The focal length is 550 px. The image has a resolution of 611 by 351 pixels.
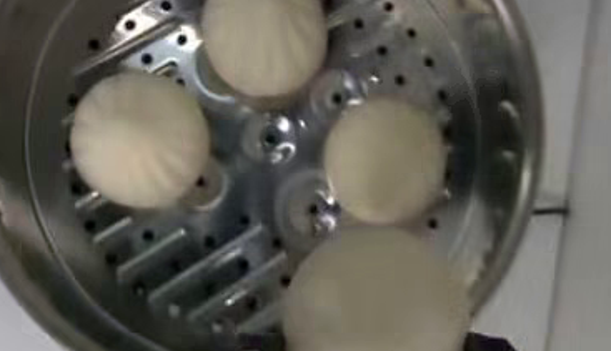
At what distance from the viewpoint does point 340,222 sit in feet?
1.142

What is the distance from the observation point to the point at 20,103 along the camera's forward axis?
0.323 m

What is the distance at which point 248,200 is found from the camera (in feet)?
1.132

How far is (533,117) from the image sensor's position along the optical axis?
289 mm

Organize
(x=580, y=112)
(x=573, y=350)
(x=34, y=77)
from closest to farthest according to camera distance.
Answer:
(x=34, y=77) → (x=573, y=350) → (x=580, y=112)

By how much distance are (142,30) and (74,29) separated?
0.127ft

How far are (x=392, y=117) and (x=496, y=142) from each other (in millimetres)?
65

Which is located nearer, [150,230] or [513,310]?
[150,230]

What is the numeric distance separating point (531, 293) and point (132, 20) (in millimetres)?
411

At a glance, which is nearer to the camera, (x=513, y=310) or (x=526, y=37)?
(x=526, y=37)

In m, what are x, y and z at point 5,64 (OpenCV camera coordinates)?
(-0.156, -0.058, 0.302)

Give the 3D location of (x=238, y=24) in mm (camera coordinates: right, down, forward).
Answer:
(-36, -83, 310)

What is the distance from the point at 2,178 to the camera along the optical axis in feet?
0.968

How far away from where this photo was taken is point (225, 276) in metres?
0.340

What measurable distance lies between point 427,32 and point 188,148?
172mm

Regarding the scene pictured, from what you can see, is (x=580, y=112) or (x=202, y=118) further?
(x=580, y=112)

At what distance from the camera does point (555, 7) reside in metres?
0.545

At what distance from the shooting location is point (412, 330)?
0.203 m

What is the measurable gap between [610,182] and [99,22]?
0.425 meters

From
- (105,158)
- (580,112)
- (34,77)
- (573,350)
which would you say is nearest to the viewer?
(105,158)

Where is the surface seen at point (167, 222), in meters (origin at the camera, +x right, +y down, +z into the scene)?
(-0.083, 0.029, 0.338)

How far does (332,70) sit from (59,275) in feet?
0.667

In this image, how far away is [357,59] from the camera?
0.358 meters
